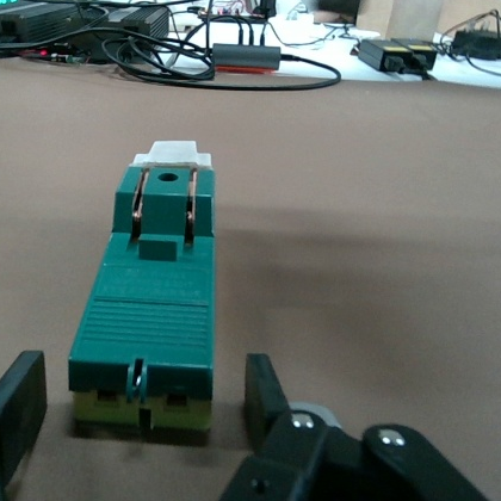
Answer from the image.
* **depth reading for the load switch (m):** 0.153
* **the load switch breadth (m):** 0.043
